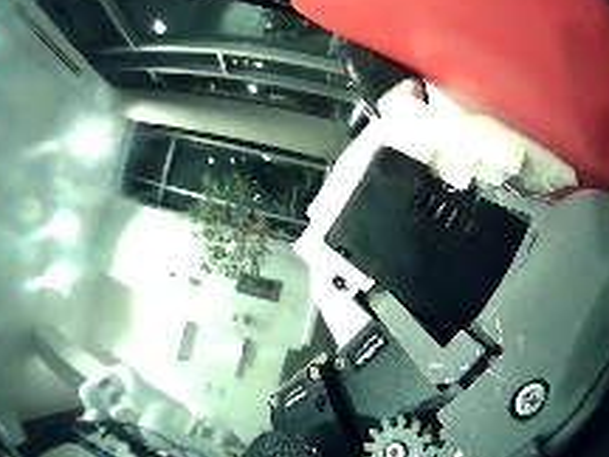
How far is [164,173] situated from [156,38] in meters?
2.650

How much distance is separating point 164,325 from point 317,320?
8.937ft

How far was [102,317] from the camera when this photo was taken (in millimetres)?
3081

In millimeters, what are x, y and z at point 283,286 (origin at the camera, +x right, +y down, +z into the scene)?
(-343, 997, 3673)

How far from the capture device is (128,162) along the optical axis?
3.476 m

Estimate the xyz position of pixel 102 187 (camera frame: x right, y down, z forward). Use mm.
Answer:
(-3786, -578, 2920)

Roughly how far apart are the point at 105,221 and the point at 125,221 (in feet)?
1.705

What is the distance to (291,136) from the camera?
9.236ft

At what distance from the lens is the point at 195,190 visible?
382.9 centimetres

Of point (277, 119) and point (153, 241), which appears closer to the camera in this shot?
point (277, 119)

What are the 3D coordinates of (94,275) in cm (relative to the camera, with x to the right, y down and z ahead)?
(-411.8, 120.9, 309.4)

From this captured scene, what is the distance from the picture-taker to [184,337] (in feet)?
11.293

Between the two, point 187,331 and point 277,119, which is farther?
point 187,331

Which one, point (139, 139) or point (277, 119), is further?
point (139, 139)

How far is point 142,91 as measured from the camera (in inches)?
94.37

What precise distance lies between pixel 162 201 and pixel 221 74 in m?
2.782

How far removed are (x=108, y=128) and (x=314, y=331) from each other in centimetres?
498.7

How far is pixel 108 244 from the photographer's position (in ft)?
10.507

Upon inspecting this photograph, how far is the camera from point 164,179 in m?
3.637

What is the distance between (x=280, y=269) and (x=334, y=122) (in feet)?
8.288

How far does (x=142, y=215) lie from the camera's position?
11.144 feet
